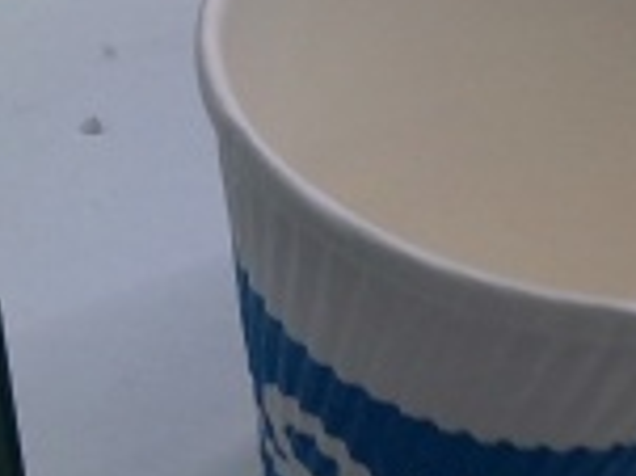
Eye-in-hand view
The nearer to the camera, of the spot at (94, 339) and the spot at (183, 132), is the spot at (94, 339).
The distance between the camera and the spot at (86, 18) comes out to 27.2 centimeters.
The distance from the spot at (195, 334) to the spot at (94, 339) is 2.0 centimeters.
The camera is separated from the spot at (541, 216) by 14.5 centimeters.
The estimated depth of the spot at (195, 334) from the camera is 18.9 centimeters.
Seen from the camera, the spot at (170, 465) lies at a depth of 16.5 centimeters.
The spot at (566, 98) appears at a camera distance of 13.8 centimeters.
